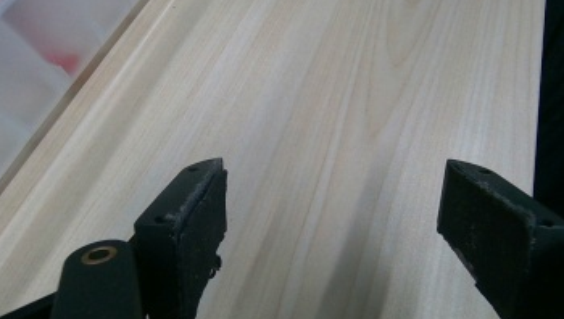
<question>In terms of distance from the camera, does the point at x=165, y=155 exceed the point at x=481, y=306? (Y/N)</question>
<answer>Y</answer>
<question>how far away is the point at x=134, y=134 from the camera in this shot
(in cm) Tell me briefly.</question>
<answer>The point at x=134, y=134 sits about 15.2cm away.</answer>
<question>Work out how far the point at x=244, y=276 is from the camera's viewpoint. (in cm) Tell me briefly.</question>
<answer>Estimated at 12.8cm.</answer>
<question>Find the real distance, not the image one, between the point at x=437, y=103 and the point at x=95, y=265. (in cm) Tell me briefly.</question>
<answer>Roughly 14.7cm in a straight line.</answer>
